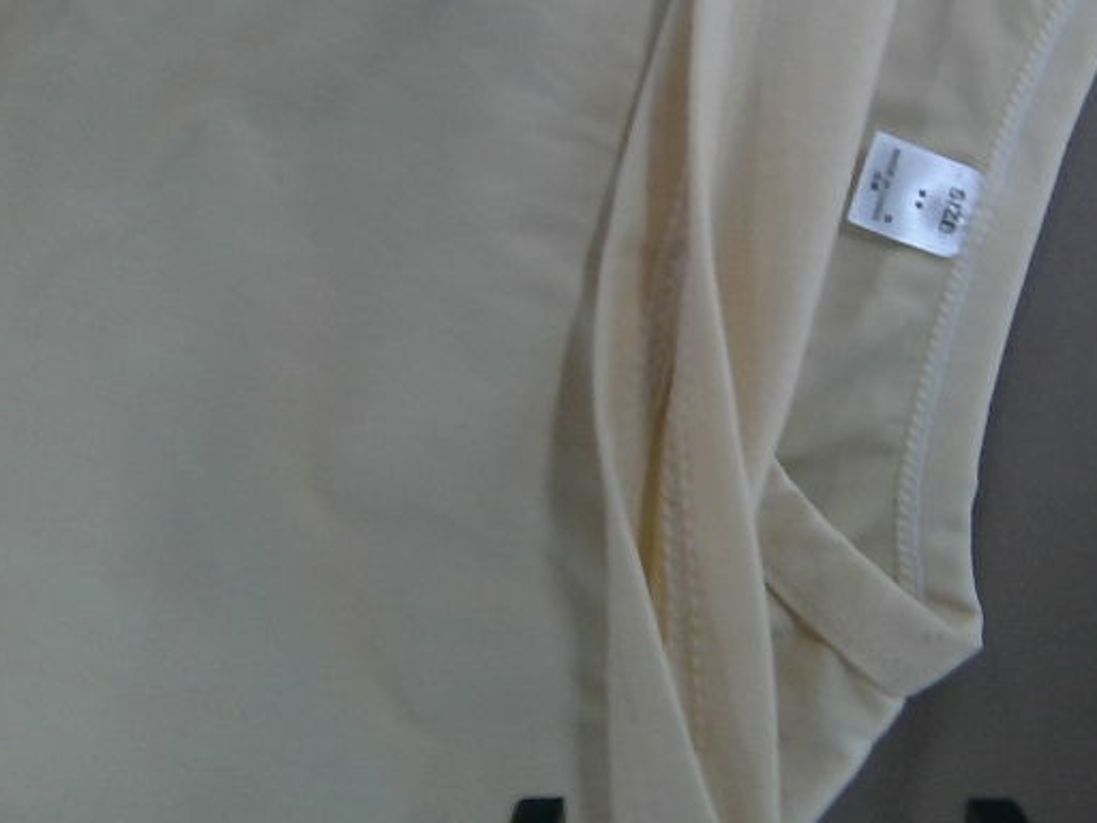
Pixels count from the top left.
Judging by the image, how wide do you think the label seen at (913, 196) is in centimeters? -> 2.6
